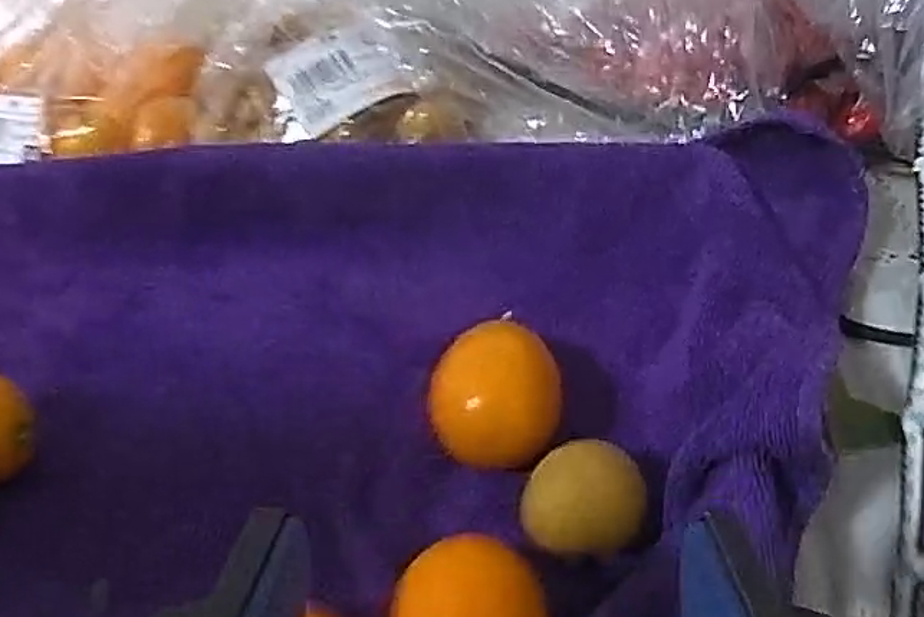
From the viewpoint of this photo, the purple towel at 226,334 is 0.262 m away.
The straight-line distance between the round yellow fruit at 585,491 and the purple towel at 226,334 is 0.130 m.
From the image, the width of the round yellow fruit at 585,491 is estimated at 0.028 m.
